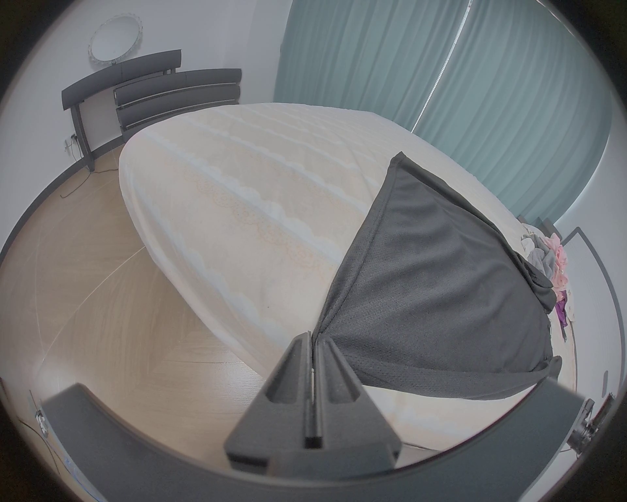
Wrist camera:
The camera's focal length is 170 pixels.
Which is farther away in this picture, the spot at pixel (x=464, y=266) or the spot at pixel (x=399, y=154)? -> spot at pixel (x=399, y=154)
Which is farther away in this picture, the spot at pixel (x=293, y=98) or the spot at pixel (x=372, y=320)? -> spot at pixel (x=293, y=98)
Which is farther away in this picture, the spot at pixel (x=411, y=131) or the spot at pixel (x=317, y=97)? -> spot at pixel (x=317, y=97)
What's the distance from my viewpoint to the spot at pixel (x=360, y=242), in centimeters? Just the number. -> 14.5
